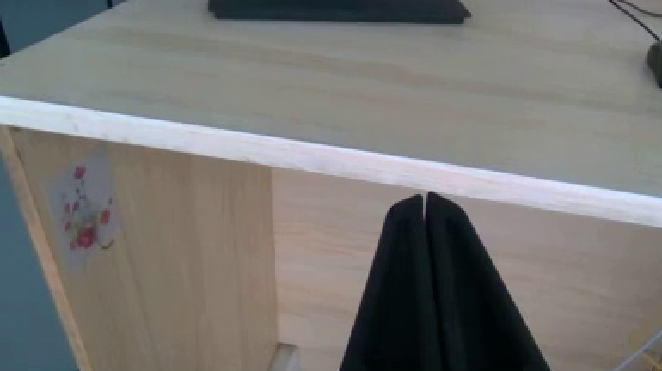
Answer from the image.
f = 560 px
- closer to viewer point 234,139 vs point 140,277: point 234,139
- lens-to-point 652,306 distance: 875 millimetres
- lens-to-point 52,339 distance: 1378 millimetres
- distance camera to point 618,368: 960 millimetres
- point 439,23 depth estimate: 505 millimetres
- point 652,169 distance from viewpoint: 310 millimetres
